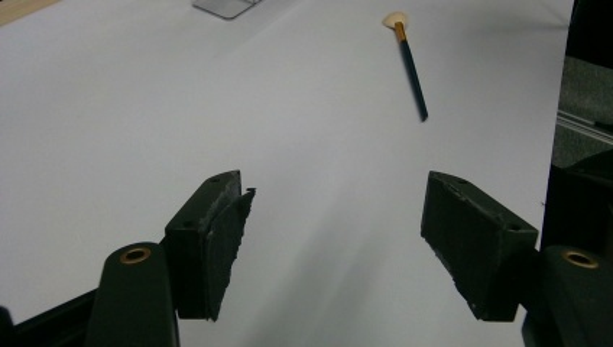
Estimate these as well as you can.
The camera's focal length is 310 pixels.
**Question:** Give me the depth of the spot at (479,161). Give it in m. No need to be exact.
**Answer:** Roughly 0.24 m

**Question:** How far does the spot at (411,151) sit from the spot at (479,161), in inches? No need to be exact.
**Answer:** Roughly 2 in

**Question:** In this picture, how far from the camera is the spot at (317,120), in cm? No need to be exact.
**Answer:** Roughly 26 cm

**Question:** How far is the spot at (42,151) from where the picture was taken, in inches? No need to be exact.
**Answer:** Roughly 9 in

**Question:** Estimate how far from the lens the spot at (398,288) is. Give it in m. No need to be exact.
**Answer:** Roughly 0.18 m

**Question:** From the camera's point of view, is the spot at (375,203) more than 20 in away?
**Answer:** Nope

